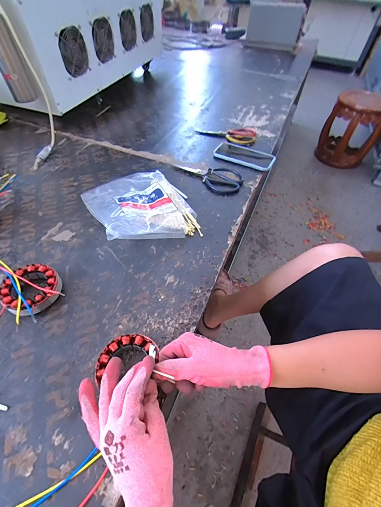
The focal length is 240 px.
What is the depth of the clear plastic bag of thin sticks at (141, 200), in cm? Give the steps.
Edge pixels: (84, 204), (187, 197)
Physical span ≈ 22.7 cm
Span in pixels = sqrt((187 - 84)^2 + (204 - 197)^2) = 103 px
Depth = focal length * physical span / span in pixels = 240 * 22.7 / 103 = 52.9 cm
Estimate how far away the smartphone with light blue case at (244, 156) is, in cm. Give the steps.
Edge pixels: (215, 149), (272, 165)
Physical span ≈ 17.3 cm
Span in pixels = sqrt((272 - 215)^2 + (165 - 149)^2) = 59 px
Depth = focal length * physical span / span in pixels = 240 * 17.3 / 59 = 70.4 cm
